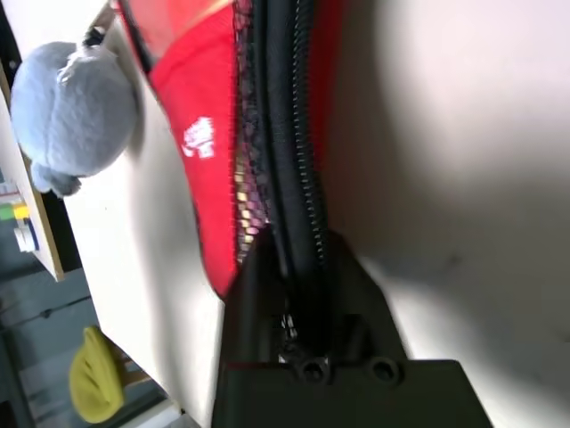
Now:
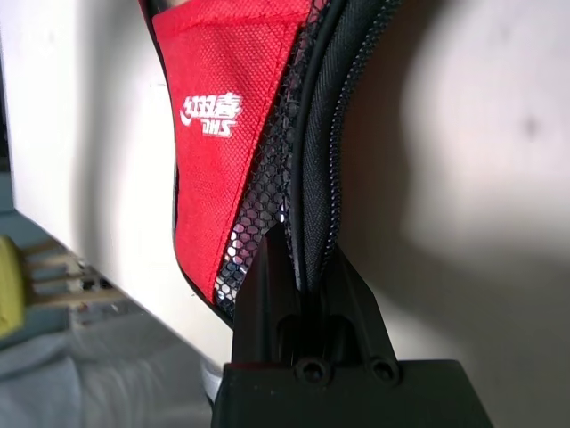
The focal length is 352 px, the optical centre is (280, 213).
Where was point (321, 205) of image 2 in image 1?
moved
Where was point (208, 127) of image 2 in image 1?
moved
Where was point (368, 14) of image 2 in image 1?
on the gripper
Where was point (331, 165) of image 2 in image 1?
moved
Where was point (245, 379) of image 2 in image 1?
on the gripper
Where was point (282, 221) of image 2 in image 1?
on the gripper
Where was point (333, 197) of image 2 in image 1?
moved
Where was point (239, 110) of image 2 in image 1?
moved
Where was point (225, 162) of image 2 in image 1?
moved
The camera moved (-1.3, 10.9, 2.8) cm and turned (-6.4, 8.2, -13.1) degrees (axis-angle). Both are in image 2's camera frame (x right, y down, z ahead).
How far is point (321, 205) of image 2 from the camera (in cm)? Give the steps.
In image 1: it moved, so can't triangulate
Depth ≈ 10.1 cm
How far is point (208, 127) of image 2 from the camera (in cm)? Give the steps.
In image 1: it moved, so can't triangulate
Depth ≈ 13.2 cm
